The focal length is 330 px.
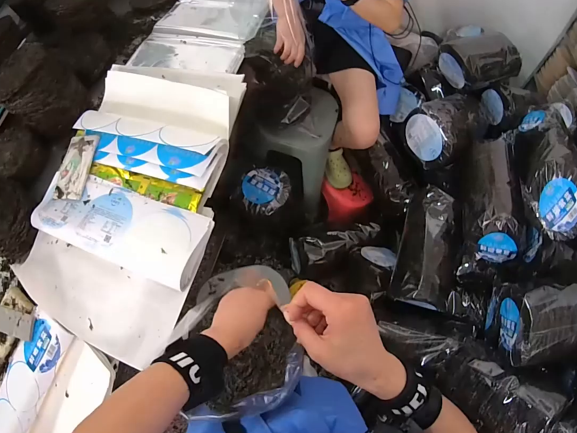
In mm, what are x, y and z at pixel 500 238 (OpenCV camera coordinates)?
(615, 39, 791)

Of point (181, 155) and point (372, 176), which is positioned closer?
point (181, 155)

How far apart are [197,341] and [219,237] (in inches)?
42.71

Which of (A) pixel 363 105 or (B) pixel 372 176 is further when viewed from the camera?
(B) pixel 372 176

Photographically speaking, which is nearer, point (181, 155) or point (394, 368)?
point (394, 368)

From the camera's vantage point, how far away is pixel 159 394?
26.5 centimetres

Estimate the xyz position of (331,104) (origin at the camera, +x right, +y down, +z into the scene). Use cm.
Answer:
(16.7, -40.5, 113.4)

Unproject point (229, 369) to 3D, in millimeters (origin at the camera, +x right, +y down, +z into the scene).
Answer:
(-92, 250, 486)

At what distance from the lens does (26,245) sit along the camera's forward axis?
0.669 metres

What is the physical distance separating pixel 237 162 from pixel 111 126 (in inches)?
25.14

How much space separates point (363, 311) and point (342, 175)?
1.060 meters

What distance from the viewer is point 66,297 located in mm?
649

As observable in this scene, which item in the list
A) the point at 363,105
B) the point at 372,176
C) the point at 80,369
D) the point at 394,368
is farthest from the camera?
the point at 372,176

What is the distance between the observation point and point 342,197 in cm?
134.2

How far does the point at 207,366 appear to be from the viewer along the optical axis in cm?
32.8

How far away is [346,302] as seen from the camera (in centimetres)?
29.4

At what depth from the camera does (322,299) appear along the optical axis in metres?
0.298

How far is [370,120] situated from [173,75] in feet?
1.878

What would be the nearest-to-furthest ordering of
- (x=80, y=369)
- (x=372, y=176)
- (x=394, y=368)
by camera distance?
(x=394, y=368)
(x=80, y=369)
(x=372, y=176)

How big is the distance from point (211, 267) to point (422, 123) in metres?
1.023

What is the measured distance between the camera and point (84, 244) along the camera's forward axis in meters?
0.635

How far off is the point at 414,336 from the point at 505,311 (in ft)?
1.118

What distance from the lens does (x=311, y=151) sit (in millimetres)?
1103
